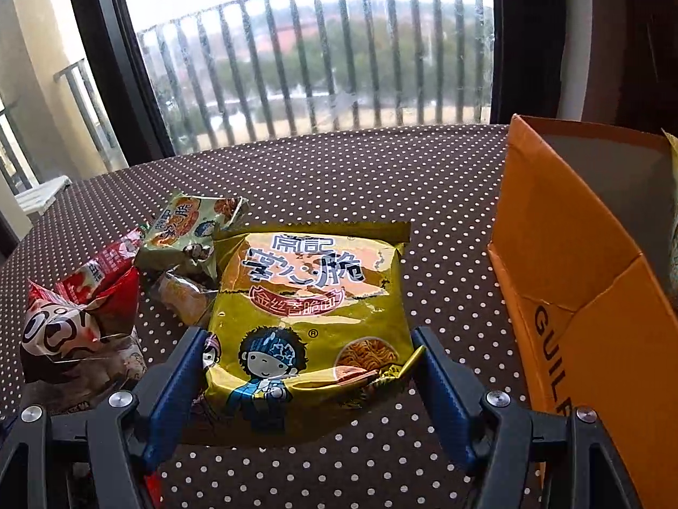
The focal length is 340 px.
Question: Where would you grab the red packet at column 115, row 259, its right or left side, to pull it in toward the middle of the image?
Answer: right

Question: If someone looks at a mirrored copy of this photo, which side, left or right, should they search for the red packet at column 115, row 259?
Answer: right

